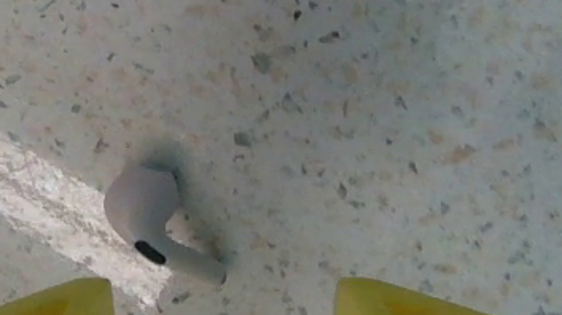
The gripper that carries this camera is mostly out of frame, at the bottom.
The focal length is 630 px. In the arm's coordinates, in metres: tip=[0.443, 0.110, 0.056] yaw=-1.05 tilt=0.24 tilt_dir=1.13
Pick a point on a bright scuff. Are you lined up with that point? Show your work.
Bright scuff: pixel (5, 172)
Going straight down, the gripper lands at: (248, 183)
Offset right in the image ≈ -0.056 m
Offset up in the image ≈ -0.001 m
Image right, in the arm's axes = (cos(yaw), sin(yaw)) = (cos(-1.05), sin(-1.05)) = (0.498, -0.867)
Image up, in the arm's axes = (-sin(yaw), cos(yaw)) = (0.867, 0.498)
Move = offset right * image right + offset up * image up = -0.056 * (0.498, -0.867) + (-0.001) * (0.867, 0.498) = (-0.029, 0.048) m
New position = tip + move = (0.443, 0.110) + (-0.029, 0.048) = (0.414, 0.158) m
Length of the move = sqrt((-0.029)^2 + 0.048^2) = 0.056 m
Lined up (within 0.02 m)? 0.056 >= 0.02, so no
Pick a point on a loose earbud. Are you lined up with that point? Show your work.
Loose earbud: pixel (150, 220)
Going straight down, the gripper lands at: (248, 183)
Offset right in the image ≈ -0.020 m
Offset up in the image ≈ -0.006 m
Image right, in the arm's axes = (cos(yaw), sin(yaw)) = (cos(-1.05), sin(-1.05)) = (0.498, -0.867)
Image up, in the arm's axes = (-sin(yaw), cos(yaw)) = (0.867, 0.498)
Move = offset right * image right + offset up * image up = -0.020 * (0.498, -0.867) + (-0.006) * (0.867, 0.498) = (-0.015, 0.014) m
New position = tip + move = (0.443, 0.110) + (-0.015, 0.014) = (0.428, 0.124) m
Length of the move = sqrt((-0.015)^2 + 0.014^2) = 0.021 m
Lined up (within 0.02 m)? 0.021 >= 0.02, so no
